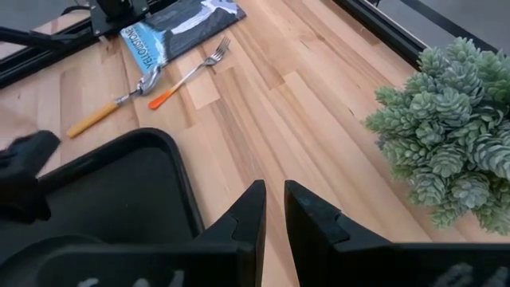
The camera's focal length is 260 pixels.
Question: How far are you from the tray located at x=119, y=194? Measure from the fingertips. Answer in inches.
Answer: 12.4 in in a straight line.

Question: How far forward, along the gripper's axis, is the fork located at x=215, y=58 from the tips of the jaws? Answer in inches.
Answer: Estimated 14.6 in.

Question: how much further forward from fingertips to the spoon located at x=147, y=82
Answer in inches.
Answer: 13.7 in along the approach axis.

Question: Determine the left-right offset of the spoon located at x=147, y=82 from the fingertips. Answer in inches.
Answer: 7.4 in left, more or less.

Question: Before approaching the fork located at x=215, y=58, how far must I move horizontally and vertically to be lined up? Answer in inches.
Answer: Jog 3.0 in left and 1.5 in up.

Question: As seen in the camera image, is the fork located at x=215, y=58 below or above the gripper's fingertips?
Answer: In the camera image, the fork located at x=215, y=58 is above the gripper's fingertips.

